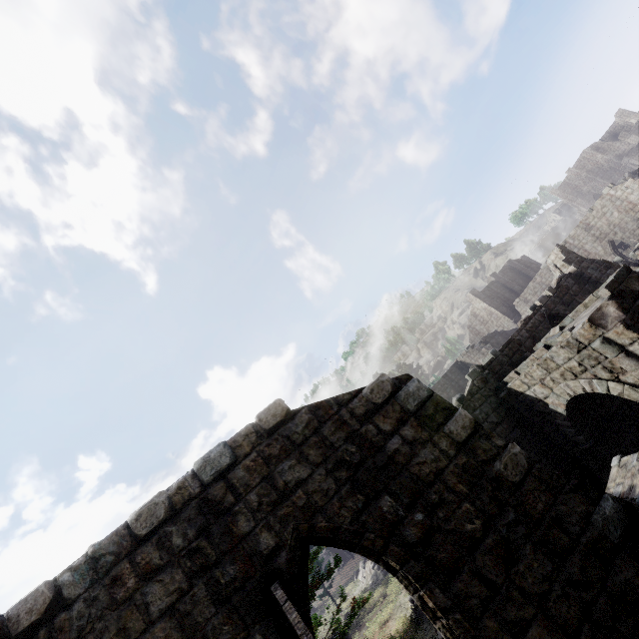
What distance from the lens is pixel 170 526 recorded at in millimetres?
4957

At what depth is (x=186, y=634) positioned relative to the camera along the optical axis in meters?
4.27

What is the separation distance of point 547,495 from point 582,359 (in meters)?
5.71

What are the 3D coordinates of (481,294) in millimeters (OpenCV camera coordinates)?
(21154, -3319, 41656)

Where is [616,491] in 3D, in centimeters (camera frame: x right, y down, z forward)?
(542, 314, 583)

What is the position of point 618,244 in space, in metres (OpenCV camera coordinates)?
(34.72, -8.75, 37.09)

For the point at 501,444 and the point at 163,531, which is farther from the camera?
the point at 501,444

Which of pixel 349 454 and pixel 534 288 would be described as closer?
pixel 349 454

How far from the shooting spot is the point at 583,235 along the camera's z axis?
2875 centimetres

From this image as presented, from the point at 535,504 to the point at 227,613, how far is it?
4.84 meters

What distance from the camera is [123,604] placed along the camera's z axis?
4.46 m

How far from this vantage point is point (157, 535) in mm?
4898

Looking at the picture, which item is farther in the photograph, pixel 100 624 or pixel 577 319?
pixel 577 319

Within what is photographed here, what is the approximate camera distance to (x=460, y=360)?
3562 cm

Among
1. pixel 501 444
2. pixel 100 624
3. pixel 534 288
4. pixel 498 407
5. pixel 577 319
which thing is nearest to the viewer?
pixel 100 624

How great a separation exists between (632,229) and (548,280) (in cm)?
807

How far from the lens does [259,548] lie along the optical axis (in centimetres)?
478

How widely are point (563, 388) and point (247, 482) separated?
10.00 metres

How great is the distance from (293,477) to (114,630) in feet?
9.78

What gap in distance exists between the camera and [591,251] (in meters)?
28.9

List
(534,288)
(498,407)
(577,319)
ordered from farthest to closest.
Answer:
(534,288)
(498,407)
(577,319)

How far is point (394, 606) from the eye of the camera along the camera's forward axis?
18.5m

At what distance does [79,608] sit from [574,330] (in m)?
11.8
